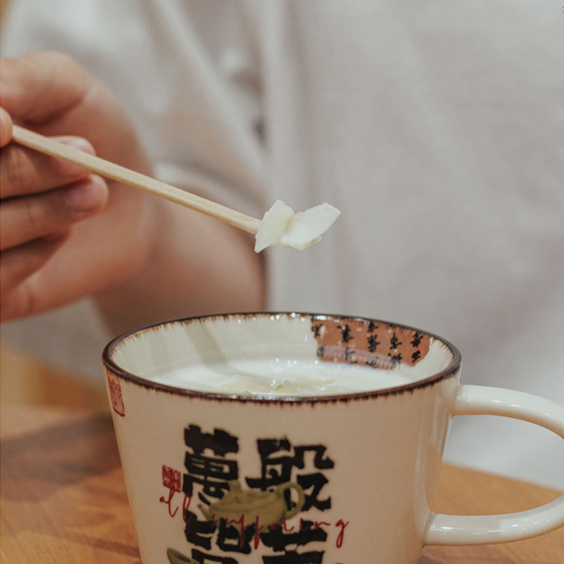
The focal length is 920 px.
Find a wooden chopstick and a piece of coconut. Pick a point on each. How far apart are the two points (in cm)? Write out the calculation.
Wooden chopstick: at (135, 178), depth ≈ 29.5 cm
Piece of coconut: at (294, 225), depth ≈ 28.9 cm
Difference in the image plane ≈ 5.3 cm
Depth difference = 29.5 - 28.9 = 0.6 cm
Total distance = √(difference in the image plane² + depth difference²) = √(5.3² + 0.6²) = 5.3 cm
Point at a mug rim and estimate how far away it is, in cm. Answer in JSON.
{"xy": [279, 398], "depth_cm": 21.7}
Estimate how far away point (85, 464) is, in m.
0.335
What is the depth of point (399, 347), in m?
0.282
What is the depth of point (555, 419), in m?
0.237
